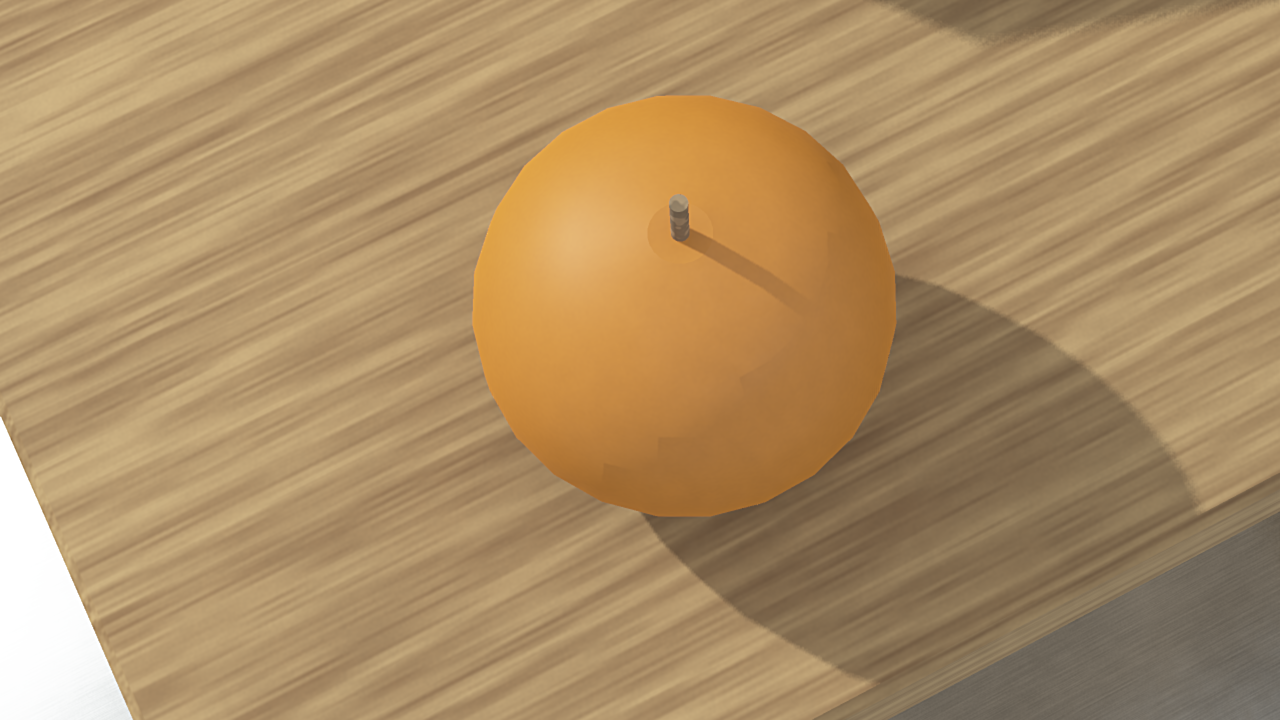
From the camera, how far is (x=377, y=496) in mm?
339

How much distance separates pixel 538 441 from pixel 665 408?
2.4 centimetres

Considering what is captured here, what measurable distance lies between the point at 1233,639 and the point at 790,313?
82.3 cm

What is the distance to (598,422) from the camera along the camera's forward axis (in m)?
0.29

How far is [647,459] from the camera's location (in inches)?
11.64

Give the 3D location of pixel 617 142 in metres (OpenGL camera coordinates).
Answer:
(-0.003, 0.030, -0.300)

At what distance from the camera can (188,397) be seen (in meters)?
0.34

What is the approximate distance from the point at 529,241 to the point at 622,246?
0.01 metres

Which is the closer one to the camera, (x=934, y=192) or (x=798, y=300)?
(x=798, y=300)

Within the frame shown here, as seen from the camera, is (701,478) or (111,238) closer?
(701,478)

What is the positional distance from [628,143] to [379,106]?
7.5cm

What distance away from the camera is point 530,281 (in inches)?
11.65

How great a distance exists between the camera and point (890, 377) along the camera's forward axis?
0.34 meters

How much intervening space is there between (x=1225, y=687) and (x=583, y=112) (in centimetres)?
77.4

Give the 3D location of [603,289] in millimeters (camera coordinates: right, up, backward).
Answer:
(-5, 9, -290)

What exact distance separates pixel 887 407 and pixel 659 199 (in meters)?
0.07

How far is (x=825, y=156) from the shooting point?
30.7 centimetres

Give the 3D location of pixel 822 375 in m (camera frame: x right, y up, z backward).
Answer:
(0.025, -0.002, -0.295)

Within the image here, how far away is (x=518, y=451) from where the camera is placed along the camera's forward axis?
1.117ft

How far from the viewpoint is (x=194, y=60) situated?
36.5 centimetres

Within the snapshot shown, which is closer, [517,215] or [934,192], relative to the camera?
[517,215]
